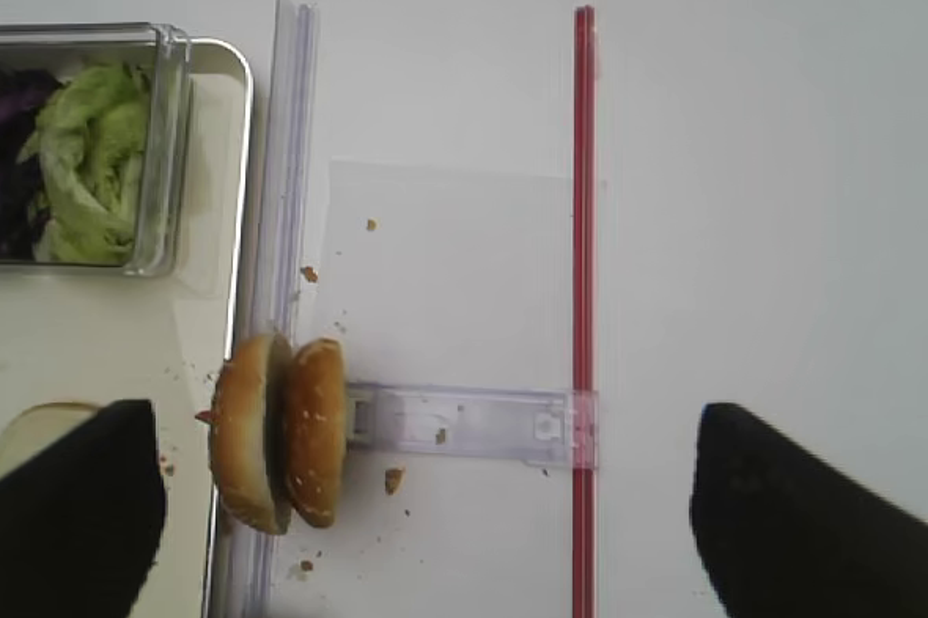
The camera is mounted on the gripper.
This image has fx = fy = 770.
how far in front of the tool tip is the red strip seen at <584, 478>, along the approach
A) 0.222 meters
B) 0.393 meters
A)
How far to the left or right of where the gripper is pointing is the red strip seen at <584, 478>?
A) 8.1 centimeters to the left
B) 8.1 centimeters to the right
B)
